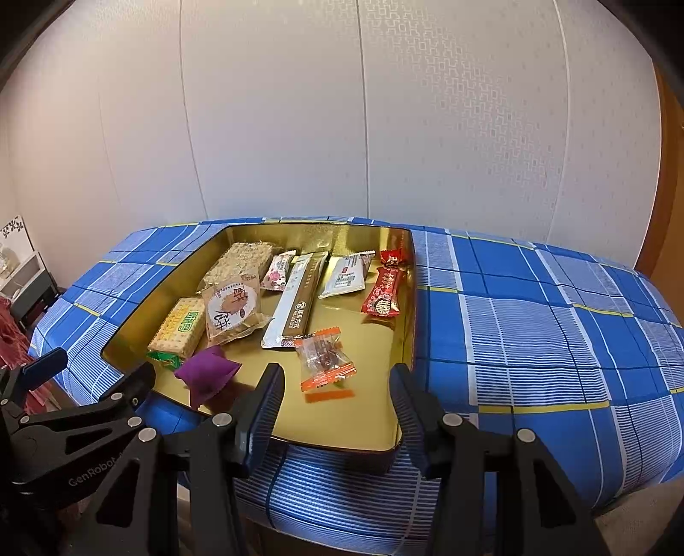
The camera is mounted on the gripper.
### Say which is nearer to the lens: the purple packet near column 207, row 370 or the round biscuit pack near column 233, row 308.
The purple packet

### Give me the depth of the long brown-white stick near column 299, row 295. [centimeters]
28.3 cm

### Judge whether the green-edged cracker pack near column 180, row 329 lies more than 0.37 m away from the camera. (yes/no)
No

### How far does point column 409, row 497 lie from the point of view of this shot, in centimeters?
13.1 cm

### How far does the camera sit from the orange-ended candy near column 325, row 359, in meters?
0.201 m

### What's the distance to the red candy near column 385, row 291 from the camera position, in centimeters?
26.1 cm

